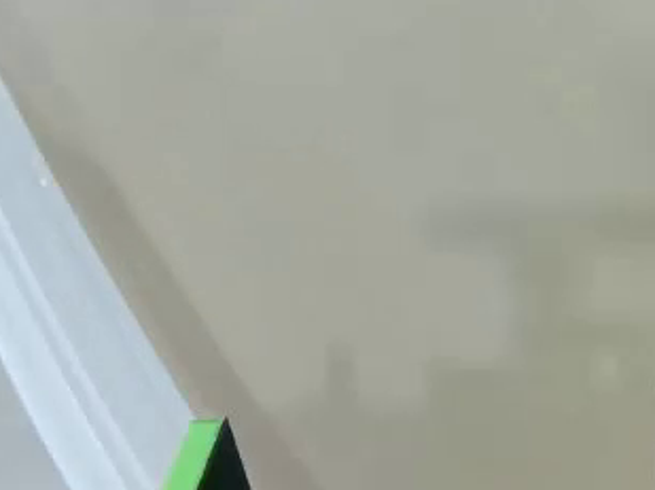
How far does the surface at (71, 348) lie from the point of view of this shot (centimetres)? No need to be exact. I'd say 20 cm.
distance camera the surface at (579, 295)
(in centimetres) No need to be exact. The camera is 23 cm from the surface at (579, 295).
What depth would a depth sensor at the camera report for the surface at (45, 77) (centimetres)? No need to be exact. It's 30 cm away.
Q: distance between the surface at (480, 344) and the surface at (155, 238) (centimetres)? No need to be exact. 12 cm
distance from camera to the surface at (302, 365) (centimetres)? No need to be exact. About 26 cm from the camera.
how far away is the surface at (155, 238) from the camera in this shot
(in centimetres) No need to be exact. 28 cm or so.
